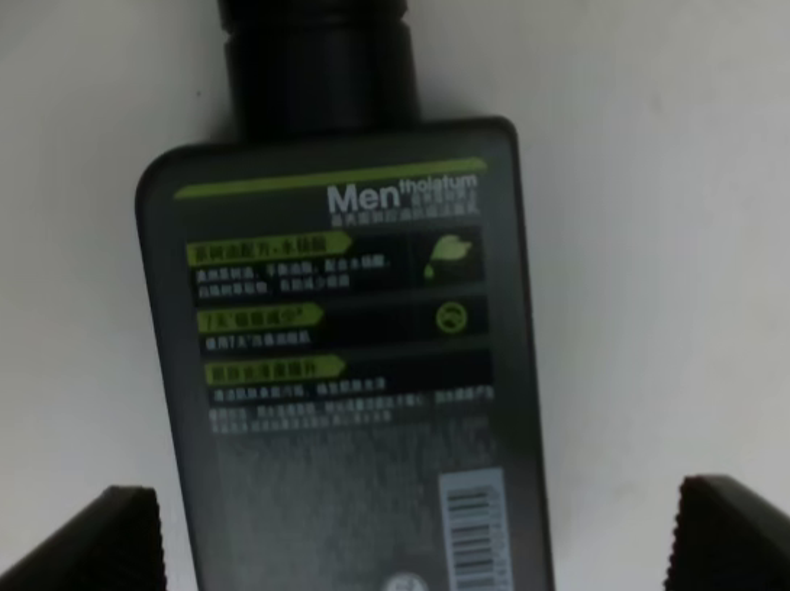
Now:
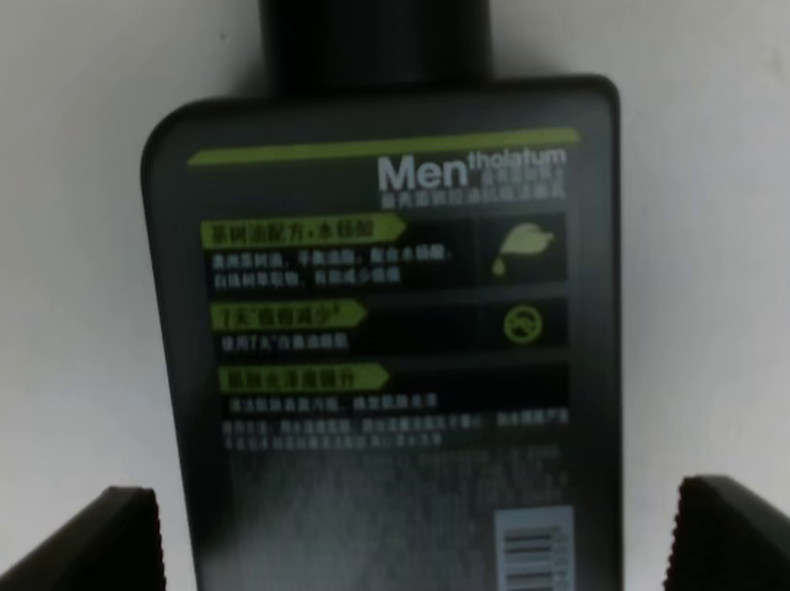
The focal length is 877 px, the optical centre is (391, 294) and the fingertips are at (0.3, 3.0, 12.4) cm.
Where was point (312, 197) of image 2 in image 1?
[276, 220]
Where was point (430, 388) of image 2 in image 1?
[379, 373]
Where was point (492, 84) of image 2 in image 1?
[416, 126]
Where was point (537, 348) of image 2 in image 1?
[463, 336]
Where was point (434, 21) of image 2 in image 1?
[367, 78]
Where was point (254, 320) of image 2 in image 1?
[232, 323]
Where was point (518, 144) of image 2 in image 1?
[438, 172]
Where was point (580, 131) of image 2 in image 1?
[486, 160]
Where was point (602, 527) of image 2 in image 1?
[528, 484]
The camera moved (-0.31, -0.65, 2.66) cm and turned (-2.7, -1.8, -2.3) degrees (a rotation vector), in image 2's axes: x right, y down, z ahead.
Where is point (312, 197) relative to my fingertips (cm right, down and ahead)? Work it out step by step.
Match in image 1: (276, 220)
Lens distortion: small
With the camera's turn undone = (276, 220) rotated by (2.7, 1.8, 2.3) degrees = (307, 175)
Parallax in y = 175 - 197 = -22 px
Pixels from centre = 175 - 294 = -119 px
Depth = (focal length * move down - pixels from centre * move ahead) / parallax = (877 * (-0.65) - (-119) * 2.66) / (-22) = (-570.05 - (-316.54)) / (-22) = -253.51 / (-22) = 11.5 cm
Right of the camera = (x - centre x) * depth / focal length = (312 - 391) * 11.5 / 877 = -1.0 cm
Down from the camera = (y - centre y) * depth / focal length = (197 - 294) * 11.5 / 877 = -1.3 cm
Offset = (right, down, depth) - fingertips = (-1.0, -1.3, 11.5) - (0.3, 3.0, 12.4) = (-1.3, -4.3, -0.9) cm
Between the fingers? no
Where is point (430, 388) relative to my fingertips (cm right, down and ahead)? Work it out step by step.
Match in image 1: (379, 373)
Lens distortion: small
With the camera's turn undone = (379, 373) rotated by (2.7, 1.8, 2.3) degrees = (404, 332)
Parallax in y = 332 - 388 = -56 px
Pixels from centre = 332 - 294 = 38 px
Depth = (focal length * move down - pixels from centre * move ahead) / parallax = (877 * (-0.65) - 38 * 2.66) / (-56) = (-570.05 - 101.08) / (-56) = -671.13 / (-56) = 12.0 cm
Right of the camera = (x - centre x) * depth / focal length = (430 - 391) * 12.0 / 877 = 0.5 cm
Down from the camera = (y - centre y) * depth / focal length = (388 - 294) * 12.0 / 877 = 1.3 cm
Offset = (right, down, depth) - fingertips = (0.5, 1.3, 12.0) - (0.3, 3.0, 12.4) = (0.2, -1.7, -0.4) cm
Between the fingers? maybe
